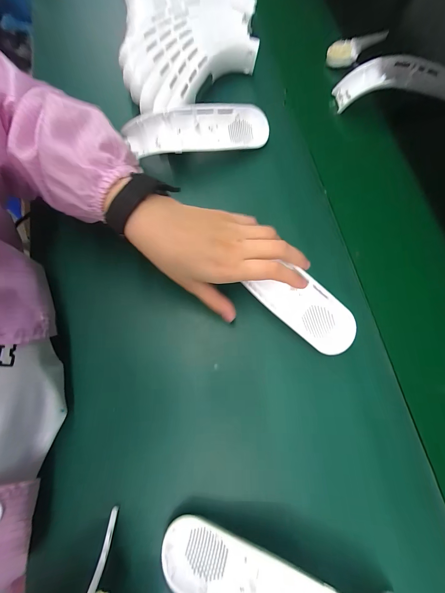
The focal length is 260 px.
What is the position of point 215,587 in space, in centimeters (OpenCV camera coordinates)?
(-0.6, 24.3, 21.7)

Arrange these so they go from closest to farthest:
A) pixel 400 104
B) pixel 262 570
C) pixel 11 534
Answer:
pixel 11 534 → pixel 262 570 → pixel 400 104

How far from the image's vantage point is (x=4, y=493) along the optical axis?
7.69 inches

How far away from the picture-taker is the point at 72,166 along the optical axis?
0.706ft

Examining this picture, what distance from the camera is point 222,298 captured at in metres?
0.267

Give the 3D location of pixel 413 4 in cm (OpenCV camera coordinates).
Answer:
(71.6, -109.2, 97.2)

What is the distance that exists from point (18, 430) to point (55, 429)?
0.132 feet

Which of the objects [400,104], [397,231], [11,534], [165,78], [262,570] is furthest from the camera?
[397,231]

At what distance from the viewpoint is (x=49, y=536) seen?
0.248 m

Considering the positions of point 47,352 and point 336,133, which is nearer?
point 47,352

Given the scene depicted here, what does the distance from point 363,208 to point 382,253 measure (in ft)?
0.434

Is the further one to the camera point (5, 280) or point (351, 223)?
point (351, 223)

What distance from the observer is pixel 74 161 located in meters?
0.214

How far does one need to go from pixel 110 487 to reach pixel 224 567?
0.135m

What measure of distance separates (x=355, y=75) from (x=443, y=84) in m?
0.136

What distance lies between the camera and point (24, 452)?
0.219 meters

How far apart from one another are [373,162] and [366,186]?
5.3 centimetres

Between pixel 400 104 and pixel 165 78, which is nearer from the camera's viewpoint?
pixel 165 78

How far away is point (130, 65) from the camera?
0.357 m

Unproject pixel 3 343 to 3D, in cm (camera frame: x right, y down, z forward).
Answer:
(-17.1, 3.7, 20.3)

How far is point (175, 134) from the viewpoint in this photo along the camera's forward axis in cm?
34.3

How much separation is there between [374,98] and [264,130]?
0.208 m

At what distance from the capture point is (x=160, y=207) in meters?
0.224
